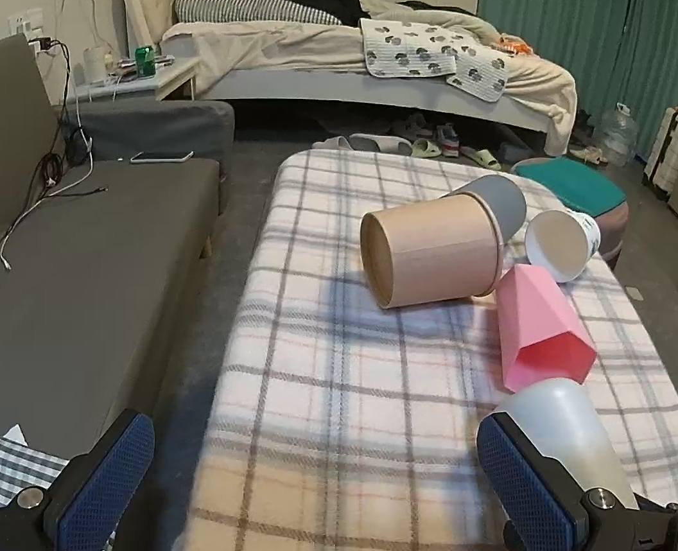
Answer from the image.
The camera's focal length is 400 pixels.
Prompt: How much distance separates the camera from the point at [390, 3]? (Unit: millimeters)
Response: 2150 mm

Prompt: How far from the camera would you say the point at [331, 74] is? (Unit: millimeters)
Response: 1562 mm

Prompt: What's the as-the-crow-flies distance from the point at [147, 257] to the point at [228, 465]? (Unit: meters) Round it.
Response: 0.55 m

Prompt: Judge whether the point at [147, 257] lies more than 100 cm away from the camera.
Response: No

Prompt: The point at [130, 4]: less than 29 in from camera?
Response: No

